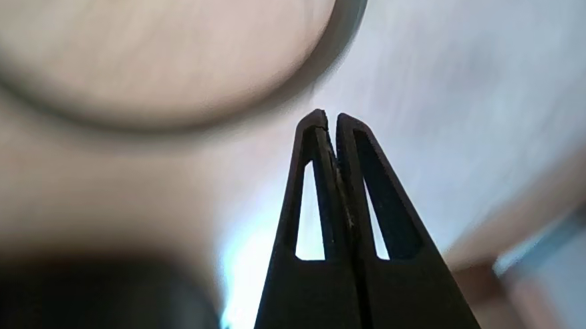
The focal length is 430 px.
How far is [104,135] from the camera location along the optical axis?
0.35 metres

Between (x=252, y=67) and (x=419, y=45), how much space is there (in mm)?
144

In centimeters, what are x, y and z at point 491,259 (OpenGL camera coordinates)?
(42.6, -20.3, -92.3)

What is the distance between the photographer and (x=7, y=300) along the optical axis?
44.7 centimetres

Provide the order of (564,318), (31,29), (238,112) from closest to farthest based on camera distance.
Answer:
(31,29), (238,112), (564,318)

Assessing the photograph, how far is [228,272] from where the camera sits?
0.56 meters

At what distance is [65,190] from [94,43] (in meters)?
0.17

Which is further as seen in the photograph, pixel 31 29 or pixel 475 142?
pixel 475 142

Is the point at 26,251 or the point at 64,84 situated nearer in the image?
the point at 64,84

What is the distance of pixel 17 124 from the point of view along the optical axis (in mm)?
319

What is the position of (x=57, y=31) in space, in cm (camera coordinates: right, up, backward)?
(-14.7, 8.4, -26.7)

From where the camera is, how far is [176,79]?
1.080 ft

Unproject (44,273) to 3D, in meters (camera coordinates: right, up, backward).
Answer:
(-0.269, -0.117, -0.475)

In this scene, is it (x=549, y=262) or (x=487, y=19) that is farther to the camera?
(x=549, y=262)

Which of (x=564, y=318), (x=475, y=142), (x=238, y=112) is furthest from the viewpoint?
(x=564, y=318)

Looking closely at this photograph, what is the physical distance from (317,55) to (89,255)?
33.3cm

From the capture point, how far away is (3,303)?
0.45 metres

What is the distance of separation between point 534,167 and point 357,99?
37.1 cm

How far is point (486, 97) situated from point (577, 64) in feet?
0.34

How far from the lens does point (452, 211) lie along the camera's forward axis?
0.69 m

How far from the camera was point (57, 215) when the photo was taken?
0.41m

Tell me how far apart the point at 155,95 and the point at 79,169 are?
104 millimetres

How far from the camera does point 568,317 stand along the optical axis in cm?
86.9
